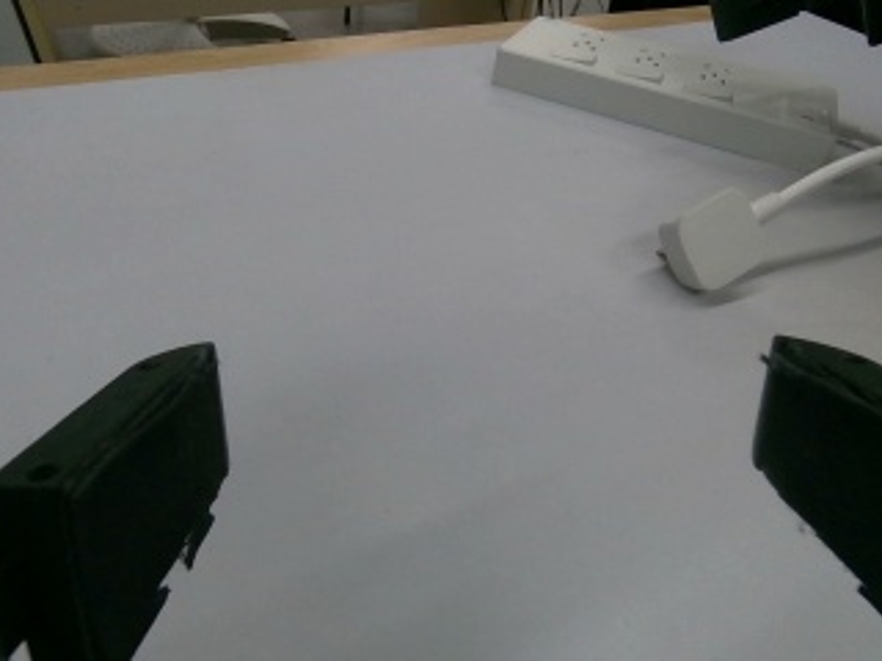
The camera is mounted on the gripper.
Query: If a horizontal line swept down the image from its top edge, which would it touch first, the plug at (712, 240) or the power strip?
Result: the power strip
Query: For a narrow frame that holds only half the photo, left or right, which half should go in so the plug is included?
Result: right
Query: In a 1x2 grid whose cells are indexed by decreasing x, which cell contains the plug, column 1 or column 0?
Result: column 0
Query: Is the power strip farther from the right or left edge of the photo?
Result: left
